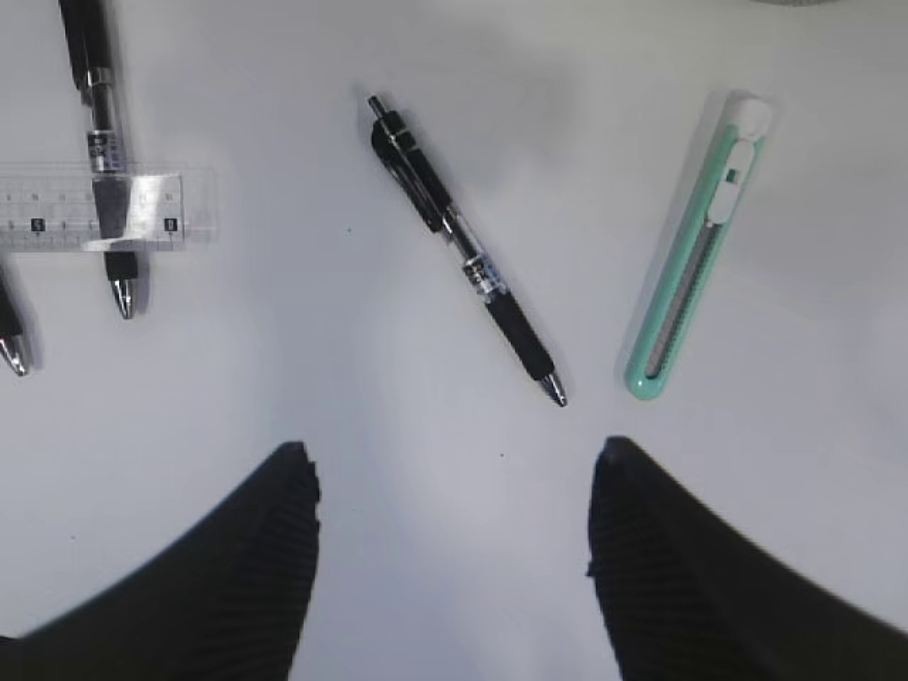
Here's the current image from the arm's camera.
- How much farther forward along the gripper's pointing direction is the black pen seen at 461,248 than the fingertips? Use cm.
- 16.6cm
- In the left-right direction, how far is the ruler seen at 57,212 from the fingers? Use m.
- left: 0.148m
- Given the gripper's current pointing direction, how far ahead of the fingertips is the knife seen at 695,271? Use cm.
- 16.4cm
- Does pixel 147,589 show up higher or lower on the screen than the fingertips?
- lower
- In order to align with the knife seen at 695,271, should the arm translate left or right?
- right
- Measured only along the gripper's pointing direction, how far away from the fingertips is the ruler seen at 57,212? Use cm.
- 16.7cm
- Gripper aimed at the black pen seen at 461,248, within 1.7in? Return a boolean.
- true
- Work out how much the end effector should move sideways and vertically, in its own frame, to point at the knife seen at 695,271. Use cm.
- right: 10.3cm / down: 2.9cm
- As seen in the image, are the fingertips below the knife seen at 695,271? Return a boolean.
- true
